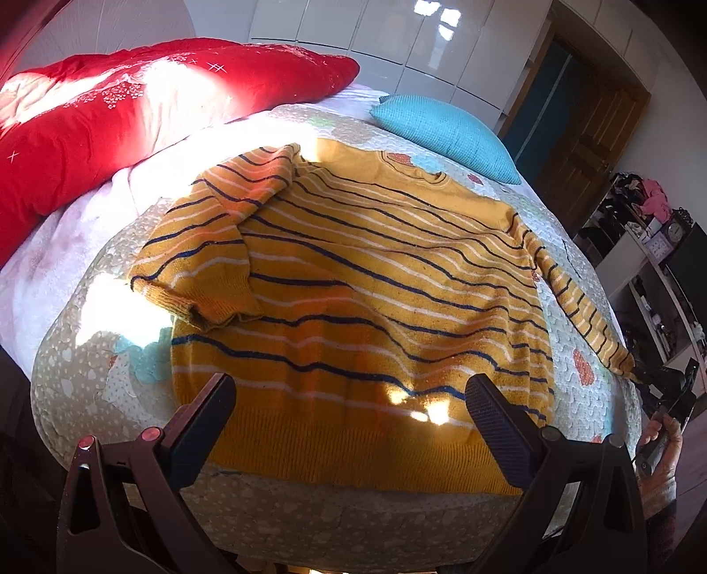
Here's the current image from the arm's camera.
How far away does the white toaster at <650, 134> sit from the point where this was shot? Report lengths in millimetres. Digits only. not visible
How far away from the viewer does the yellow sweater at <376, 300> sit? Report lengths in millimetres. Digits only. 238
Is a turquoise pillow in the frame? yep
